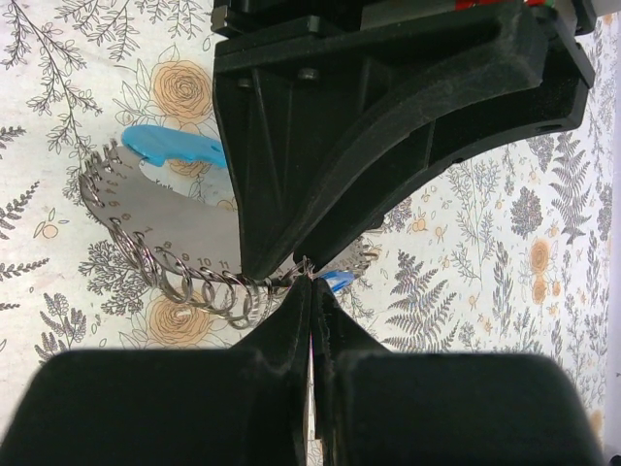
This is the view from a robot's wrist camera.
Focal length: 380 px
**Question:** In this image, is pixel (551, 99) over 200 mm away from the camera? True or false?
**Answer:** False

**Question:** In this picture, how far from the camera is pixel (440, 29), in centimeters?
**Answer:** 7.4 cm

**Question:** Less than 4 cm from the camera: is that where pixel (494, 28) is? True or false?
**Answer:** False

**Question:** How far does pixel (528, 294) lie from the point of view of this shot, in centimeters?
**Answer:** 44.0 cm

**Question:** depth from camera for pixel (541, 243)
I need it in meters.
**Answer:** 0.449 m

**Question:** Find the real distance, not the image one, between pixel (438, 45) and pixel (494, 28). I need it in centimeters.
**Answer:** 1.2 cm

